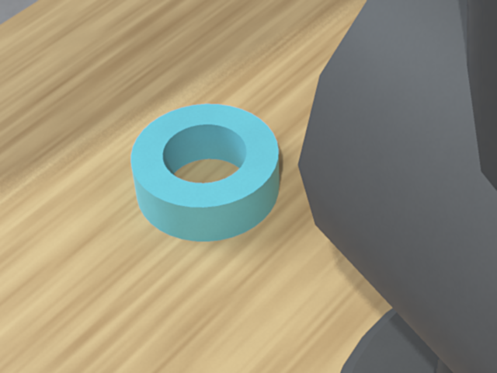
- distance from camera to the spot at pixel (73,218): 38.6 centimetres.
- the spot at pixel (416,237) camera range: 19.3 centimetres.
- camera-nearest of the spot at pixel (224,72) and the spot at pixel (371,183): The spot at pixel (371,183).
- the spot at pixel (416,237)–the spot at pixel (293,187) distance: 20.1 centimetres.
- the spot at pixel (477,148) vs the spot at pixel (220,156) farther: The spot at pixel (220,156).
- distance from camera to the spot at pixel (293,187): 39.3 centimetres.
